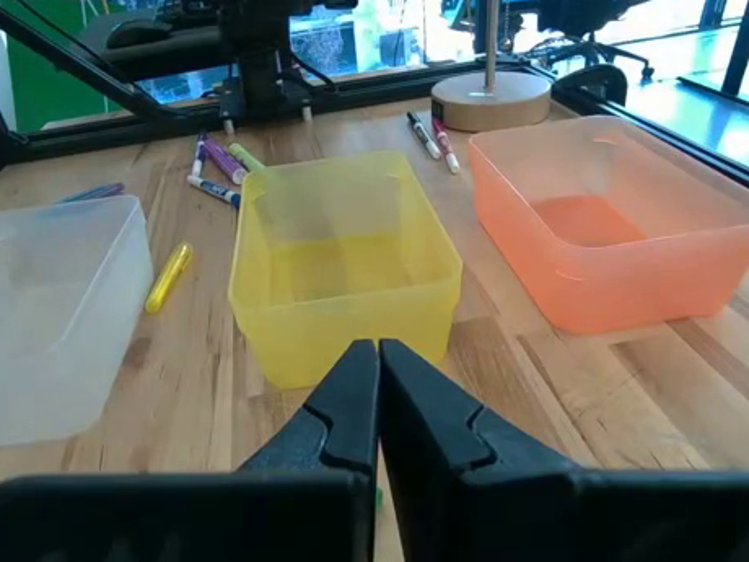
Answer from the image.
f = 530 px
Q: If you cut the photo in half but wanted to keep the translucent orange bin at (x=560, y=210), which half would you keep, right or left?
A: right
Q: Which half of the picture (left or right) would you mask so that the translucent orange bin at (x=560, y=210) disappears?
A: right
